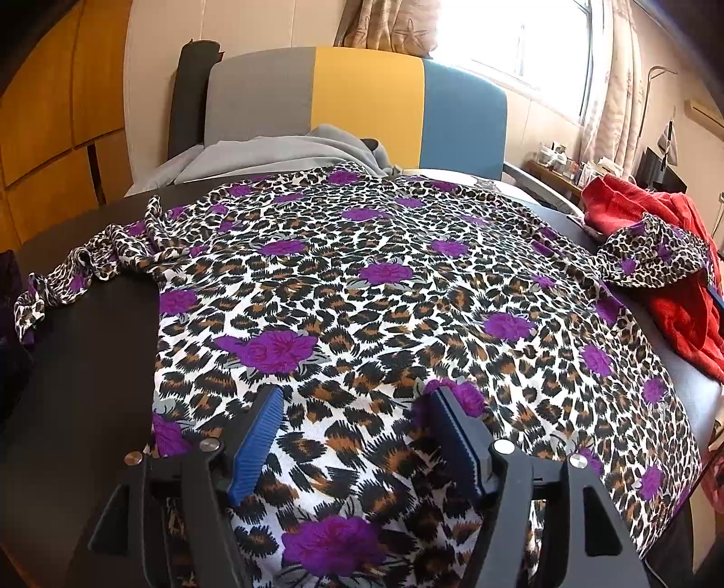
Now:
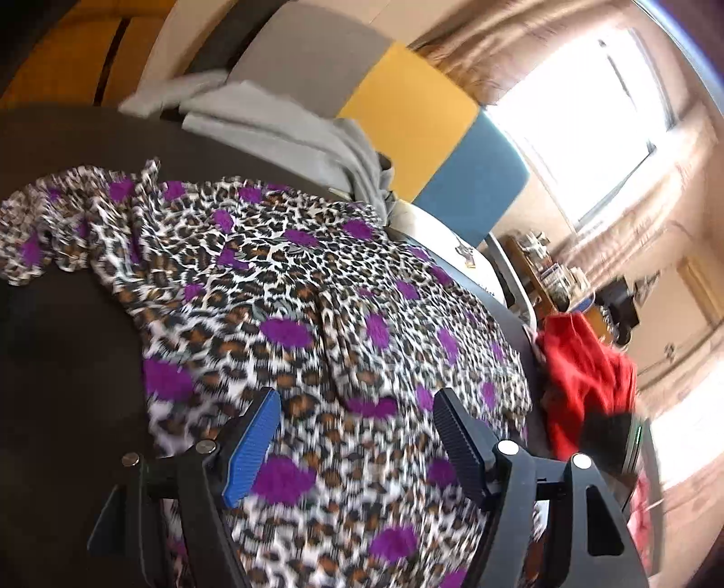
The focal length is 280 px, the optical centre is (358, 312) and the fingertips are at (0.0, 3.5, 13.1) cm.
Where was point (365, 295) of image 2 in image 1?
[359, 211]
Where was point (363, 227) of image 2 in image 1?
[346, 174]
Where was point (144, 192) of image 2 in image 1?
[152, 215]
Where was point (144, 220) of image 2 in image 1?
[156, 228]
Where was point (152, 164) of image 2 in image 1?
[153, 199]
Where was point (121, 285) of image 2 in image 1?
[139, 258]
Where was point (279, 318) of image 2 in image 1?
[274, 242]
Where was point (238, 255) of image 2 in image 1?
[235, 223]
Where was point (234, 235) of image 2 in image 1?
[229, 213]
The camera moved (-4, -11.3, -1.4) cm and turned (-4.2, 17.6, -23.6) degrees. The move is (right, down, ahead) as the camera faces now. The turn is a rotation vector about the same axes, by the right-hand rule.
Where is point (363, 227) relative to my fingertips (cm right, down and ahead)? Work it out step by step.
In image 1: (346, 174)
Lens distortion: too large to triangulate
Depth ≈ 32.9 cm
Right of the camera ≈ 0.6 cm
Down from the camera ≈ -10.4 cm
Offset = (right, down, depth) − fingertips = (0.6, -10.4, 32.9) − (0.0, 3.5, 13.1) = (0.6, -13.9, 19.8) cm
If I closed now, would that point be between the fingertips? no
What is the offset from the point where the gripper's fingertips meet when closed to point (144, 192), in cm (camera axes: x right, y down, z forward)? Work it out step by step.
In image 1: (152, 215)
Lens distortion: too large to triangulate
Depth ≈ 16.0 cm
Right of the camera ≈ -17.3 cm
Down from the camera ≈ -9.7 cm
Offset = (right, down, depth) − fingertips = (-17.3, -9.7, 16.0) − (0.0, 3.5, 13.1) = (-17.3, -13.2, 2.9) cm
If I closed now, would that point be between the fingertips? no
